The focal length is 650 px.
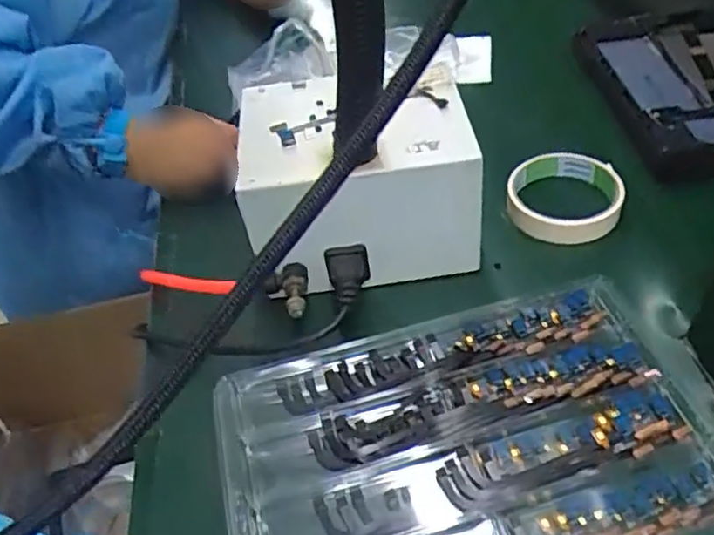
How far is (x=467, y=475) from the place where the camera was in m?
0.35

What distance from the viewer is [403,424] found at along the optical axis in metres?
0.38

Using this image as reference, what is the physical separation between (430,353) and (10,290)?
0.61m

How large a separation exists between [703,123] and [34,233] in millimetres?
687

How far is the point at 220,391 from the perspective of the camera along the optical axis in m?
0.41

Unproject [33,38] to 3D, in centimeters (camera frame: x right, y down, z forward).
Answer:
(-28.2, -20.0, 57.5)

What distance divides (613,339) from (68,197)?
1.814 ft

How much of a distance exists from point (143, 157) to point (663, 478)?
491mm

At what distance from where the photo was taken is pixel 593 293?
1.416 ft

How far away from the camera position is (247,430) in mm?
392

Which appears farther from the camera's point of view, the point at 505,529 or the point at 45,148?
the point at 45,148

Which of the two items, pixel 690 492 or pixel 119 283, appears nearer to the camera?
pixel 690 492

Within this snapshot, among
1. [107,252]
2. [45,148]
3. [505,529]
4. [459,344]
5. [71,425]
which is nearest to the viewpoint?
[505,529]

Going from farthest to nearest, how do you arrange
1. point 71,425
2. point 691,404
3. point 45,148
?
point 71,425 > point 45,148 > point 691,404

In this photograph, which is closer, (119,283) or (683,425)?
(683,425)

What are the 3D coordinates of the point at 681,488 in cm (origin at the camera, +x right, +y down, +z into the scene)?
(17.5, 11.9, 34.3)

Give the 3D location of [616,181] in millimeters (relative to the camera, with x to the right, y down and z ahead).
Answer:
(201, -66, 491)

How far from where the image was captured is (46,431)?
0.82 meters

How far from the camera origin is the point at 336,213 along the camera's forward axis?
0.43 meters

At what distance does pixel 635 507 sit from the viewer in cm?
33.8

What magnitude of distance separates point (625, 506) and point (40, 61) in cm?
55.8

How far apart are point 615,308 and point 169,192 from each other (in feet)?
1.32

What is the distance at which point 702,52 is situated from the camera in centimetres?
63.7
